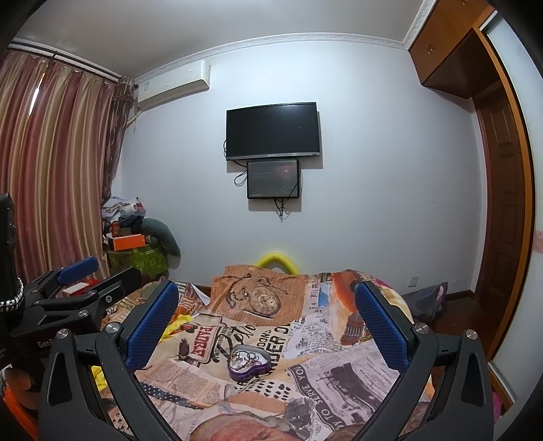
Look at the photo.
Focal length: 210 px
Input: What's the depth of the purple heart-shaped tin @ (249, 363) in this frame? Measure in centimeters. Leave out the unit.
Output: 39.9
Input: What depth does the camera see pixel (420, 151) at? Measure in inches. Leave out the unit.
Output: 51.7
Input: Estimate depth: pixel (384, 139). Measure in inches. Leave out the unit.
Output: 54.4
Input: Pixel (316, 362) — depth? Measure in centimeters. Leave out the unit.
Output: 37.7
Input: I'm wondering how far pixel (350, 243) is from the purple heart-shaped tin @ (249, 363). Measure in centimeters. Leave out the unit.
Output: 136.2
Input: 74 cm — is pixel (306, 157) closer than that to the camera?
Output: No
